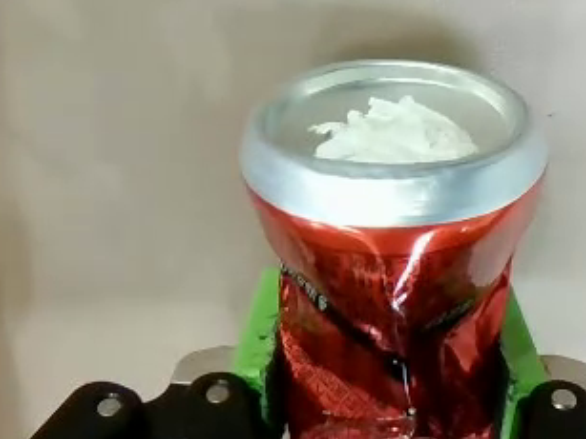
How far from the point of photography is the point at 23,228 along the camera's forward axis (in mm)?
140

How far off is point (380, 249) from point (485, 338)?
0.109 ft

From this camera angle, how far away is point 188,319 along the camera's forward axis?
0.510 ft

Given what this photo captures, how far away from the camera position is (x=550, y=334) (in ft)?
0.552

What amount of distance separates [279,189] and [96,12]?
0.162ft

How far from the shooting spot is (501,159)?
101 mm

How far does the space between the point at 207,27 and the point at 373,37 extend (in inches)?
1.21

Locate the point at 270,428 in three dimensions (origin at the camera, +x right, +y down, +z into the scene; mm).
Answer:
(-4, 37, 118)

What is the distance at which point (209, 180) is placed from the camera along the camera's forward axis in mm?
138

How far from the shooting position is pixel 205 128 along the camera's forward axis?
0.432 ft

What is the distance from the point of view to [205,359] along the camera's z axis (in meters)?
0.128

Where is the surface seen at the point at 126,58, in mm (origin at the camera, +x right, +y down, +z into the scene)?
(-31, -29, 123)

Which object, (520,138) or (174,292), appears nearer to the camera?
(520,138)

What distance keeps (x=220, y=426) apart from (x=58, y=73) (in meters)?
0.070

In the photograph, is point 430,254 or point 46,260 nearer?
point 430,254

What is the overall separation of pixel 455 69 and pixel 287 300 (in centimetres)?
5.1

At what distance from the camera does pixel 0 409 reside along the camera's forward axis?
0.549 feet

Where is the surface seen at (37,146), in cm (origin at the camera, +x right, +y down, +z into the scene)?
(-5.1, -1.4, 13.1)

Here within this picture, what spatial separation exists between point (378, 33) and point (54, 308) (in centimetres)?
9.4

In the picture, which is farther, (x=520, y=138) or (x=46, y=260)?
(x=46, y=260)

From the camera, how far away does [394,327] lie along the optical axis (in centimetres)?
11.1
